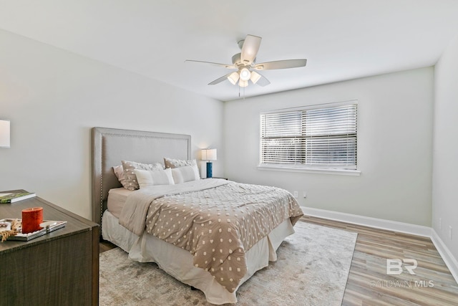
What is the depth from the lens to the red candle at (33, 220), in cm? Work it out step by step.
Opposite edges: (31, 207), (31, 232)
Actual size parallel to the image plane ≈ 12.1 cm
Size in pixels = 232 − 207 = 25 px
Focal length ≈ 210 px
Depth = focal length × actual size ÷ size in pixels = 210 × 12.1 ÷ 25 = 101.6 cm
